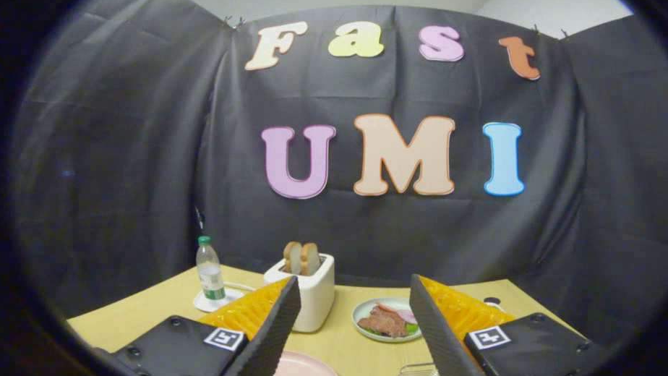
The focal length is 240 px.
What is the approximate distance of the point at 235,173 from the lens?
94.1cm

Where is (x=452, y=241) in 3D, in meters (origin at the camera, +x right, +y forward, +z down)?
(0.421, 0.753, 0.225)

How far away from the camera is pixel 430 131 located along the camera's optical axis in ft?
2.519

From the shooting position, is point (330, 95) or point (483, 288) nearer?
point (483, 288)

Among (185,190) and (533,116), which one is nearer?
(533,116)

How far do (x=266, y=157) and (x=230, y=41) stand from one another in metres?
0.828

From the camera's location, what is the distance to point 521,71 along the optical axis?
0.671 m

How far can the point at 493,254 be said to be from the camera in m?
0.694

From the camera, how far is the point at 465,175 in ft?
2.433

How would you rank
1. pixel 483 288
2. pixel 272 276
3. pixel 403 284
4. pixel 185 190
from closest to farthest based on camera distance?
pixel 272 276 < pixel 483 288 < pixel 403 284 < pixel 185 190

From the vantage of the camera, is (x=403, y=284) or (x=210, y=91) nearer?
(x=403, y=284)

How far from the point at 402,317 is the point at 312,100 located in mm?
885

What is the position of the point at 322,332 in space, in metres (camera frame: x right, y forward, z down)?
(-0.039, 0.471, 0.398)

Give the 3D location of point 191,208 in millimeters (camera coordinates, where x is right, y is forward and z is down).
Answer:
(-666, 952, 109)

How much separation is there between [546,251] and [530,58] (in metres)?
1.033

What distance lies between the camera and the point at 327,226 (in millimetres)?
856

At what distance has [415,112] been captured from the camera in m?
0.781

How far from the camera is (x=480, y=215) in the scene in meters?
0.727

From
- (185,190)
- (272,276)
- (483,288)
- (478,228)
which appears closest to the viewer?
(272,276)

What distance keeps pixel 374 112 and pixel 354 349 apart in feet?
2.754

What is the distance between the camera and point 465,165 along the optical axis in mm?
743

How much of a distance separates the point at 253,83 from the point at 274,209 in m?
0.643

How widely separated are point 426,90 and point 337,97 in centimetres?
34.3
